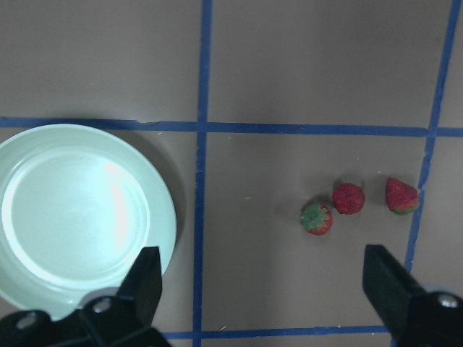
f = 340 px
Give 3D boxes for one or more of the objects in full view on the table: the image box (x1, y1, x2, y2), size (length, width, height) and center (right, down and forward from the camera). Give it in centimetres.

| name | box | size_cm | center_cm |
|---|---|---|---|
| red strawberry | [333, 183, 365, 215] | [3.2, 2.7, 2.7] | [11.7, 2.4, 34.3] |
| red strawberry | [300, 203, 333, 235] | [2.9, 2.6, 2.8] | [8.6, 4.5, 34.6] |
| red strawberry | [386, 177, 419, 215] | [3.2, 2.8, 2.8] | [17.3, 2.4, 34.5] |

